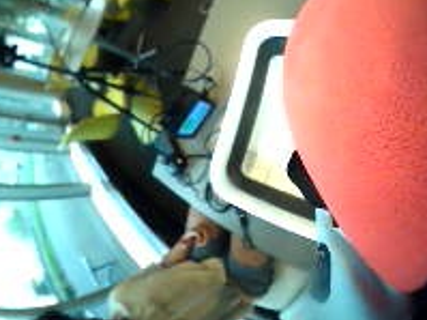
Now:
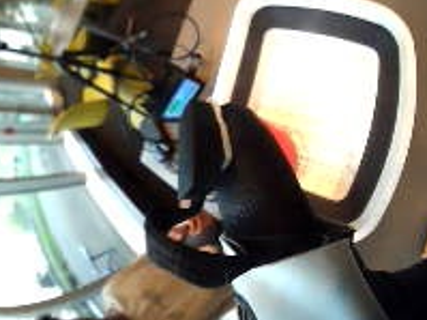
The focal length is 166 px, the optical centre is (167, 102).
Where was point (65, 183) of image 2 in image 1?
[69, 194]
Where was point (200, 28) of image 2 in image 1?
[211, 53]
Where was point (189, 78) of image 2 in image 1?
[202, 99]
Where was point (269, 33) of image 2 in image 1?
[273, 60]
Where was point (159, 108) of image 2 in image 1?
[174, 125]
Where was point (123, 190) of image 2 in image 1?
[130, 203]
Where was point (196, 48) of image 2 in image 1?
[208, 71]
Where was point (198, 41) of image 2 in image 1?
[209, 65]
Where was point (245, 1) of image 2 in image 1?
[254, 31]
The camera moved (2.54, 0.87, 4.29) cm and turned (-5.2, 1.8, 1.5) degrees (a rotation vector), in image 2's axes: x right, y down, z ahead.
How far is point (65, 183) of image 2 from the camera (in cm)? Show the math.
In image 1: (69, 194)
Lens distortion: too large to triangulate
Estimated depth ≈ 150.5 cm
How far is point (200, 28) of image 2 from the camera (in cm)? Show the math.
In image 1: (211, 53)
Lens distortion: too large to triangulate
Estimated depth ≈ 46.1 cm
